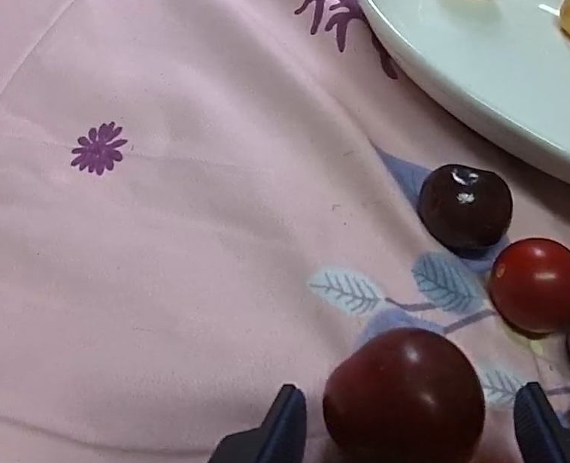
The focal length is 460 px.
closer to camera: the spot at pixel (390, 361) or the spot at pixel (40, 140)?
the spot at pixel (390, 361)
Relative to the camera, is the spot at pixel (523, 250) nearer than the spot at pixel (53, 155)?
yes
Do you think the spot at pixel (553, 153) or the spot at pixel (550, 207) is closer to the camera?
the spot at pixel (553, 153)
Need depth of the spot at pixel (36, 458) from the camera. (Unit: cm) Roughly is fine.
11 cm
